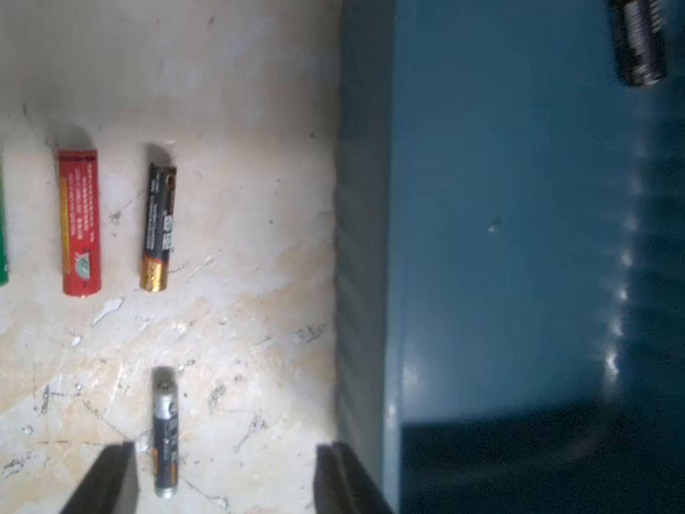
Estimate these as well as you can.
Need the farther of the point at (380,281) and the point at (432,63) from the camera.
A. the point at (432,63) B. the point at (380,281)
Answer:
A
How far back from the lens is the point at (249,455)?
A. 823mm B. 207mm C. 328mm D. 520mm
Answer:
B
How far back from the lens is the point at (276,293)?
A. 336mm B. 110mm C. 63mm D. 192mm
Answer:
D
Give me the depth of the point at (216,266).
A. 98mm B. 179mm C. 330mm D. 53mm
Answer:
B
The point at (216,266) is how far from the point at (432,63)?
A. 199mm B. 110mm C. 360mm
Answer:
B
